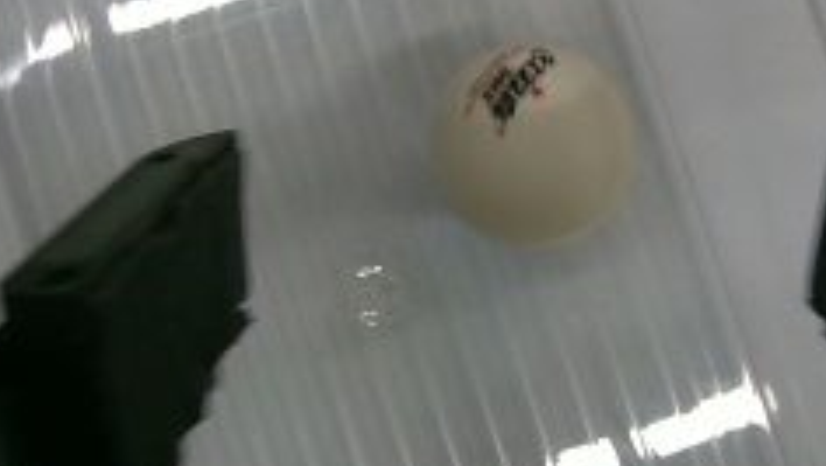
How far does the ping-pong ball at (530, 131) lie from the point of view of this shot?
That's 14.0 cm.
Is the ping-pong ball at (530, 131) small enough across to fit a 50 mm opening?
yes
